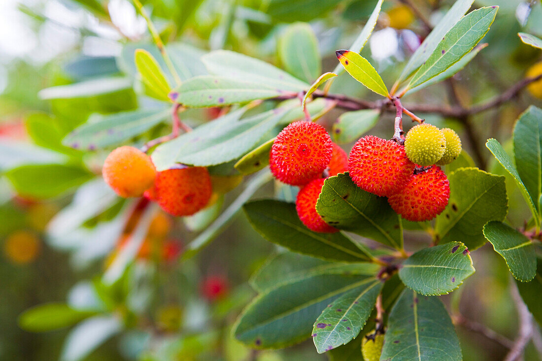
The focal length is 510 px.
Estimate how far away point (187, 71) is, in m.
0.257
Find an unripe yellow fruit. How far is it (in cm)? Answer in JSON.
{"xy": [424, 145], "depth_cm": 15.9}
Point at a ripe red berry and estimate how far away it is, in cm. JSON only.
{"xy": [182, 190], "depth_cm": 20.2}
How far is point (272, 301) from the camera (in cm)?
20.8
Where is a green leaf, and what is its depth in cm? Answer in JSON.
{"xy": [291, 311], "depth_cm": 20.5}
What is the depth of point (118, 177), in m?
0.200
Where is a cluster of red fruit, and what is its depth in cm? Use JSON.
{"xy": [365, 168], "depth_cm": 16.3}
